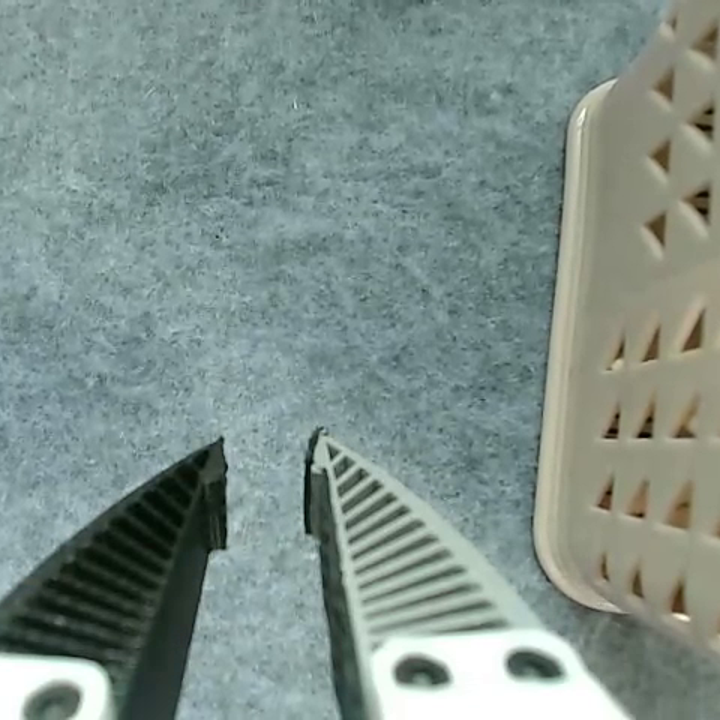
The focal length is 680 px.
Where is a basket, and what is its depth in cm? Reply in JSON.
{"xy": [654, 344], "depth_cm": 13.3}
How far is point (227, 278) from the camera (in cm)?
19.2
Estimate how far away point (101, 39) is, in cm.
20.4
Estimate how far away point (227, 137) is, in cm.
19.7
